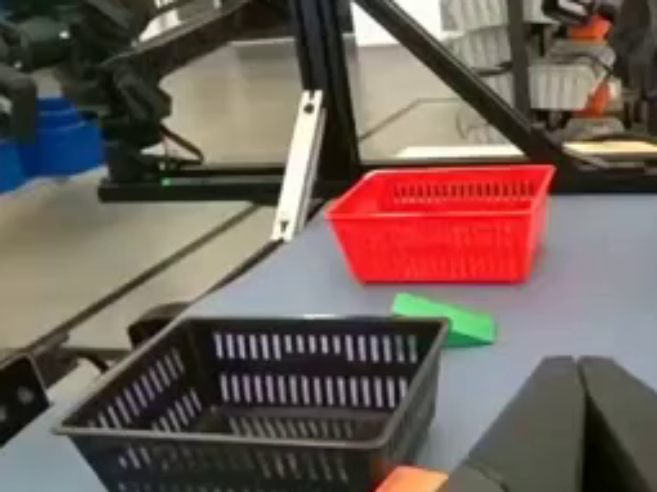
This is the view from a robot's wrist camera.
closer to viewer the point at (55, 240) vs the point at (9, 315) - the point at (9, 315)
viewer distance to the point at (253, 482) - 14.2 inches
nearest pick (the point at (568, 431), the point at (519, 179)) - the point at (568, 431)
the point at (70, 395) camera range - 20.0 inches
